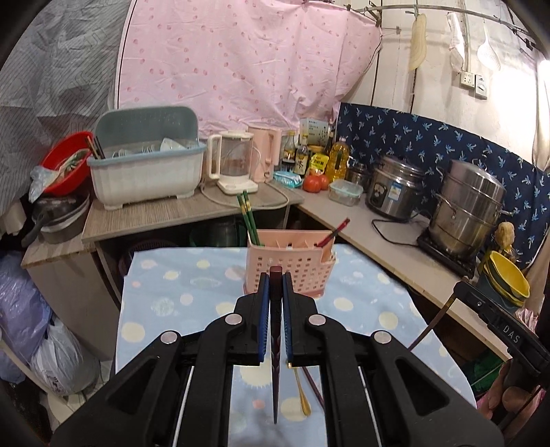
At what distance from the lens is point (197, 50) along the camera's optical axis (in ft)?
1.970

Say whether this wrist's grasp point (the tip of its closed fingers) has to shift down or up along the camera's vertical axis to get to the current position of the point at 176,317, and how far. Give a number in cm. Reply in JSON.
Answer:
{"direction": "down", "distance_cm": 14.9}

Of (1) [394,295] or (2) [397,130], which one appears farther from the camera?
(2) [397,130]

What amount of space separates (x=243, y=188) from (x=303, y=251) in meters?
0.451

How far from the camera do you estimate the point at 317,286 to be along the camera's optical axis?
0.453 meters

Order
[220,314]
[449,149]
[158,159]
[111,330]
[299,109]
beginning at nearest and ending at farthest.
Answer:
1. [220,314]
2. [158,159]
3. [111,330]
4. [449,149]
5. [299,109]

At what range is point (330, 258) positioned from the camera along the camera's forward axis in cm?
43.6

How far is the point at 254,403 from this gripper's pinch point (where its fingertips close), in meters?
0.262

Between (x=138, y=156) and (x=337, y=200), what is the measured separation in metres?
0.800

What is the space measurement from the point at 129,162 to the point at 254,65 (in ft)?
2.321

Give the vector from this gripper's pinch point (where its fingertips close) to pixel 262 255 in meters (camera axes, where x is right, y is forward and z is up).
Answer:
(-0.024, 0.244, -0.023)

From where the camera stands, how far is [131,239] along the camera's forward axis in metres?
0.669

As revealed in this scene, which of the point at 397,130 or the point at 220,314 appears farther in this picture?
the point at 397,130

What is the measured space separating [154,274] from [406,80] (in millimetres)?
1508

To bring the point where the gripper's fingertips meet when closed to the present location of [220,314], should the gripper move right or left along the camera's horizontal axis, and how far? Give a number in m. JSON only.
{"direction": "left", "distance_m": 0.108}

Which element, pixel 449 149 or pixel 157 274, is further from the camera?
pixel 449 149

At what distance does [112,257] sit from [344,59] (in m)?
1.534

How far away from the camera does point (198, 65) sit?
2.121ft

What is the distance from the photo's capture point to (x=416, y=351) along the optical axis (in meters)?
0.322

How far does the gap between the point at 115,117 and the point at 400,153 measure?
131.5cm

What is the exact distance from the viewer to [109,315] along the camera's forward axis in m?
0.585

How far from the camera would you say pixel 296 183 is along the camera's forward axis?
0.990 metres

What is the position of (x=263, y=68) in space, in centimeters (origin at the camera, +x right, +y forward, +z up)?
(-5.9, 81.4, 74.1)

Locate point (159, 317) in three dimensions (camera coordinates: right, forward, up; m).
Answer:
(-0.226, 0.338, -0.184)

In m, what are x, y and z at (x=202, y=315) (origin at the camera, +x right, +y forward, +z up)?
(-0.142, 0.370, -0.181)

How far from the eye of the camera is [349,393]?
0.041 meters

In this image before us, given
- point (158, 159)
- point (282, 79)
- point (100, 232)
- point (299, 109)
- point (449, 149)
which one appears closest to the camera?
point (100, 232)
